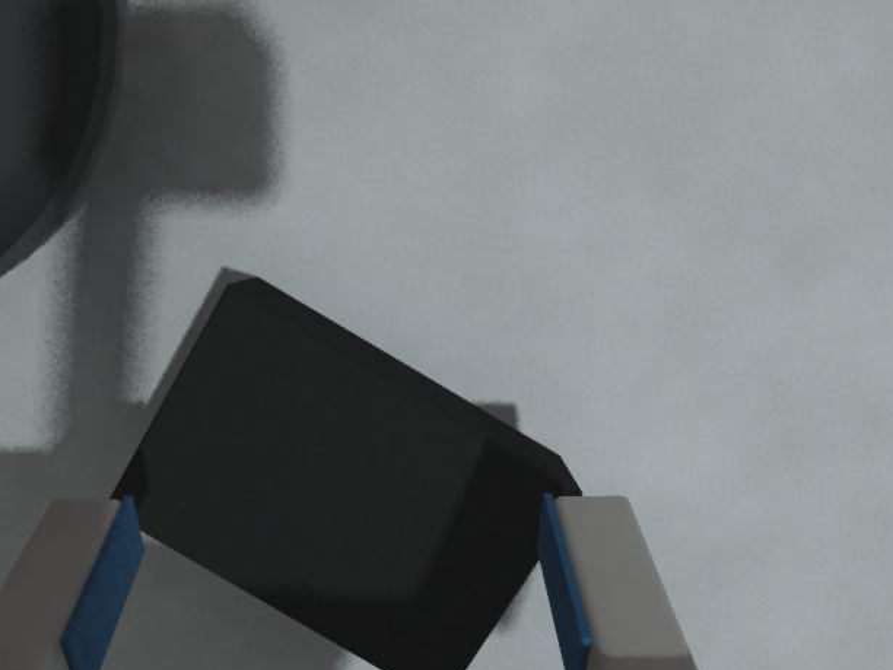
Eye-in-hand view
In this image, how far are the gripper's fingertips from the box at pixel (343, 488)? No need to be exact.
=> 3 cm
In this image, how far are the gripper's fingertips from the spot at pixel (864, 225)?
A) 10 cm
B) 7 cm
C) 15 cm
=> C
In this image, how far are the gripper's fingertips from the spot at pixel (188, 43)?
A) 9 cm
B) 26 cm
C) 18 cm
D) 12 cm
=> D
